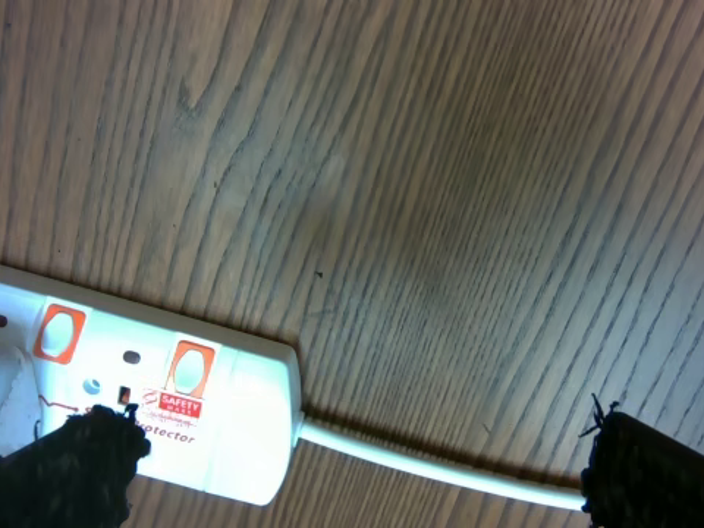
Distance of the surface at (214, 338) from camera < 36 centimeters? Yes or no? Yes
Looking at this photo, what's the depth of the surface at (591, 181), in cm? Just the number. 19.0
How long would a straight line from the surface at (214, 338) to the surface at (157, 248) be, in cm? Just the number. 4.7
